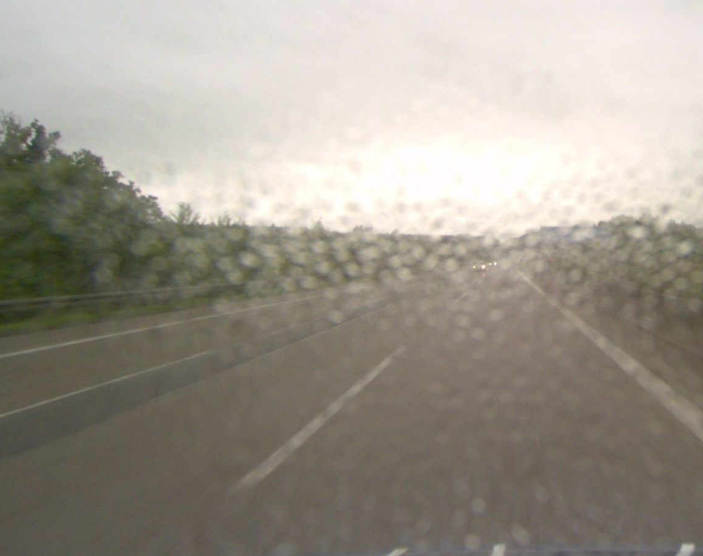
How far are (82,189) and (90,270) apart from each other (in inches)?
125

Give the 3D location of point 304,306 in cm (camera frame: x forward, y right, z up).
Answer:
(2360, -152, -111)

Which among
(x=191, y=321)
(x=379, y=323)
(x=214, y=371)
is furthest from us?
(x=191, y=321)

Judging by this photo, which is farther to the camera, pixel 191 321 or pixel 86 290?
pixel 86 290

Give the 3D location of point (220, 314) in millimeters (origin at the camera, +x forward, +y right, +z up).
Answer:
(21155, -4082, -1257)

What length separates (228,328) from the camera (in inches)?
648

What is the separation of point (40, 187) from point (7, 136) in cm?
5880

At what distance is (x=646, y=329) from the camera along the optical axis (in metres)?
10.1

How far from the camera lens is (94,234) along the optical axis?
974 inches

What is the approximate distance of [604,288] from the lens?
15562mm

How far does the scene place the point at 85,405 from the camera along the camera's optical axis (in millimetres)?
8109

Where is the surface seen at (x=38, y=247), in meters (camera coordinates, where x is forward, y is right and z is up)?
(27.89, -12.38, 1.32)

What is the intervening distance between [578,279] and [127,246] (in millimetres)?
18831

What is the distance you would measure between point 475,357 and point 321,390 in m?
2.86

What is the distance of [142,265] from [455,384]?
76.9ft

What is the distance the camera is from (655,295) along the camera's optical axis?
10.5 m

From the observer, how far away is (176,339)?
14.8m

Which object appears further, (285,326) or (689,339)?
(285,326)

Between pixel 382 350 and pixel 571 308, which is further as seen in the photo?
pixel 571 308

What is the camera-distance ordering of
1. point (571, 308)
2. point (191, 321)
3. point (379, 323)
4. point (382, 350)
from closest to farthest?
point (382, 350) < point (379, 323) < point (571, 308) < point (191, 321)

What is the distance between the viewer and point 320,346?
12.2 meters

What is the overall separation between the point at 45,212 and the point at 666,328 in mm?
22009

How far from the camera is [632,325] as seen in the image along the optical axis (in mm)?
11238
